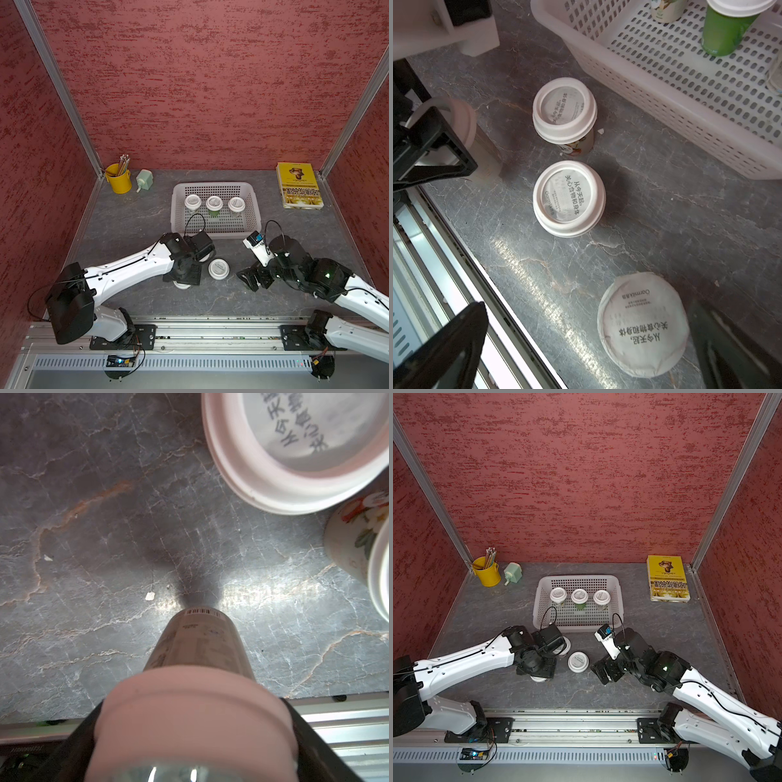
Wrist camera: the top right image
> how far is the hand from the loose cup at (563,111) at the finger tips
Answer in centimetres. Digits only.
20.3
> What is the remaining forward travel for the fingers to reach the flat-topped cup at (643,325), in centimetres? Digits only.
5.3
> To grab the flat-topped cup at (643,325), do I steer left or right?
right
